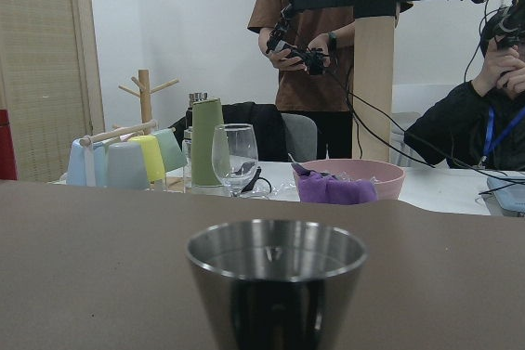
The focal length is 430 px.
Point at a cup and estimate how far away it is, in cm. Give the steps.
Position in the image: (127, 173)
Edges: (108, 165), (145, 165)
Size in the image = 145 - 108 = 37 px
True size ≈ 6.4 cm
Depth = focal length · true size / size in the image = 430 · 6.4 / 37 = 74.4 cm
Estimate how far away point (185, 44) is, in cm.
266.3
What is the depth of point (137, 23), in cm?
270.9
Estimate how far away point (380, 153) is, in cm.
111.9
